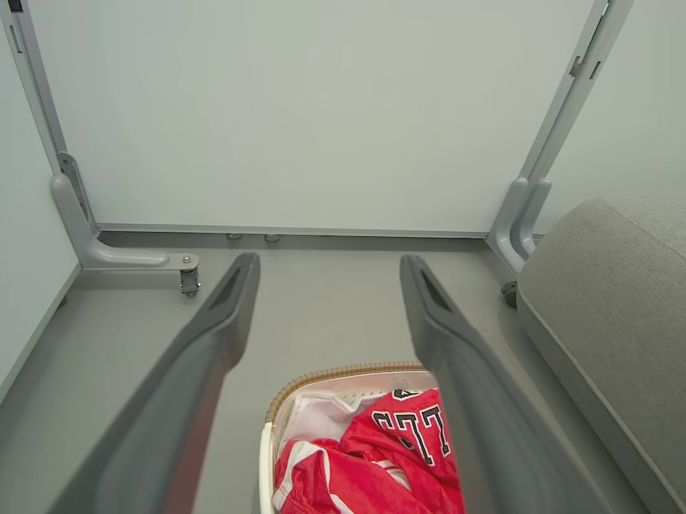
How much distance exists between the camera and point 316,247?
884mm

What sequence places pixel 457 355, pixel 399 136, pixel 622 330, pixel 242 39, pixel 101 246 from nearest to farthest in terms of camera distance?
pixel 457 355
pixel 622 330
pixel 242 39
pixel 101 246
pixel 399 136

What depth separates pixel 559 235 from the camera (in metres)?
0.614

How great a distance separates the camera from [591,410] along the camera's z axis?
0.553 m

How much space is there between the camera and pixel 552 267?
0.613m

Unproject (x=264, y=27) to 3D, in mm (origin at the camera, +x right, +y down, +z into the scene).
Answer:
(-127, -375, 544)

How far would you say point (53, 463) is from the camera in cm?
43.4

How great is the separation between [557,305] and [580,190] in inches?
17.61

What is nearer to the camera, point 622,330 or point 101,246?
point 622,330

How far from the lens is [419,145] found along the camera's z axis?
0.732 metres

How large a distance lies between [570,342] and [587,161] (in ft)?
1.621

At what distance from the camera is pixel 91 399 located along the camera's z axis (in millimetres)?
506

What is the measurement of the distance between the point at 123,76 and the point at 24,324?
0.419 m

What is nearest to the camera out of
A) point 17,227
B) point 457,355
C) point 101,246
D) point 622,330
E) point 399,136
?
point 457,355

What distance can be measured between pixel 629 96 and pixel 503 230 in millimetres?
381

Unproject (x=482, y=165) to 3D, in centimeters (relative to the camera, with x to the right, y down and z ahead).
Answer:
(31.1, -20.4, 79.1)

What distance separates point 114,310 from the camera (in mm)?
638

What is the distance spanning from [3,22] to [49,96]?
0.576 feet

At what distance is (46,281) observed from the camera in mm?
503

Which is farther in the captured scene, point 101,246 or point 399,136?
point 399,136

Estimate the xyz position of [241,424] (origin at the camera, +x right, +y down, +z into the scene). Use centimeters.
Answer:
(-15.3, 25.3, 52.1)

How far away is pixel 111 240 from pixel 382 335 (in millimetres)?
628

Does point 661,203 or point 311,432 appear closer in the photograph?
point 311,432
